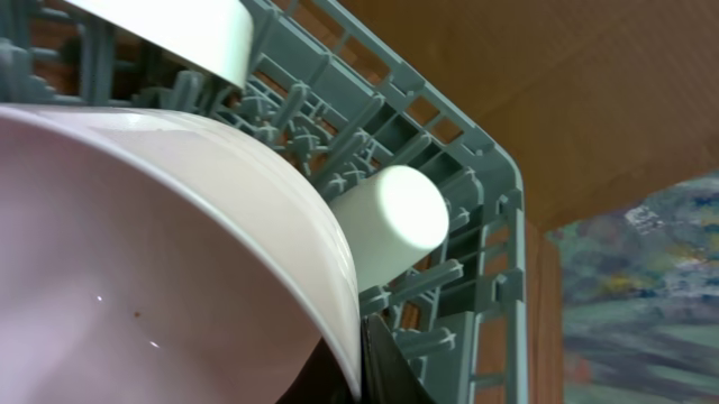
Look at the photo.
Query: Which is closer: the point at column 472, row 292, the point at column 375, row 283?
Result: I'd say the point at column 375, row 283.
Query: Which is closer: the point at column 330, row 77, the point at column 676, row 217?
Result: I'd say the point at column 330, row 77.
Query: Which is closer: the point at column 675, row 165, the point at column 314, row 89?
Result: I'd say the point at column 314, row 89.
Query: Looking at this photo, what's the depth of the point at column 397, row 30?
Result: I'd estimate 44.5 centimetres.
Query: distance from the point at column 472, row 292 to the point at column 397, row 30?
Result: Best guess: 32.1 centimetres.
Query: what is distance between the point at column 675, row 165 and the point at column 330, row 77
Result: Somewhere around 42.3 centimetres.
